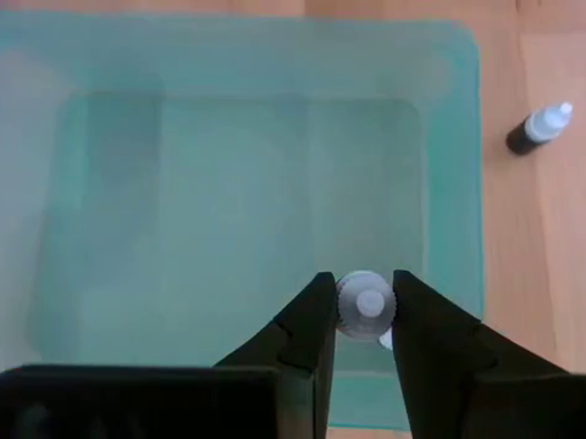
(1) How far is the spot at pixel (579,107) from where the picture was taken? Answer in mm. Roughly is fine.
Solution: 247 millimeters
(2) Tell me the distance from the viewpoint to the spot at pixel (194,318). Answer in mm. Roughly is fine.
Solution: 236 millimeters
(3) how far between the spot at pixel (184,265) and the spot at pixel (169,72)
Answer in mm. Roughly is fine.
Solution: 125 millimeters
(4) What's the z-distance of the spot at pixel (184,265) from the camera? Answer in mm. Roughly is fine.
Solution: 241 millimeters
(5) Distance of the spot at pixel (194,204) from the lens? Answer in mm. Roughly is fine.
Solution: 247 millimeters
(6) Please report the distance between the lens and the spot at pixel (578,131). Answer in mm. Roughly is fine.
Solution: 244 millimeters
